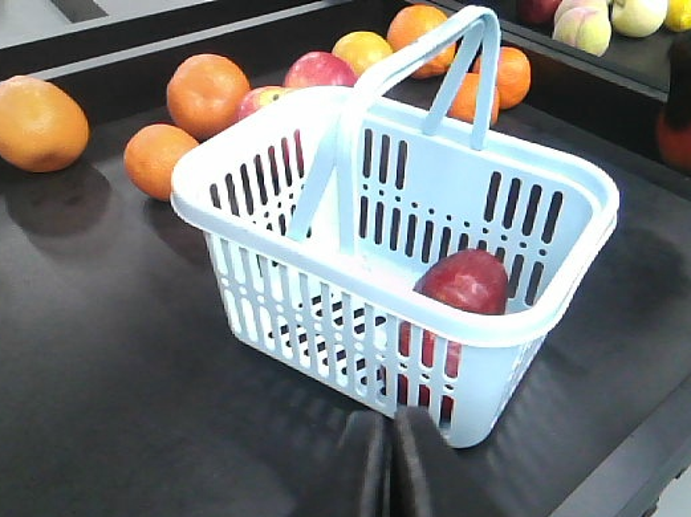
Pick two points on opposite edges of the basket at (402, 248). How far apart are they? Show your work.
Real size ~ 26.0 cm
Edges: (260, 350), (545, 147)
Apparent size = sqrt((545 - 260)**2 + (350 - 147)**2) = 350 px
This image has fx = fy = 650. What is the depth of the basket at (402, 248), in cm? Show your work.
Distance = focal length * real size / apparent size = 650 * 26.0 / 350 = 48.3 cm
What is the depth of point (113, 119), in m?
0.79
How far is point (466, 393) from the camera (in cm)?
41.6
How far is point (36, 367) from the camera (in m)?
0.51
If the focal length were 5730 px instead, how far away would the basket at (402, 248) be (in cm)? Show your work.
Distance = focal length * real size / apparent size = 5730 * 26.0 / 350 = 425.7 cm
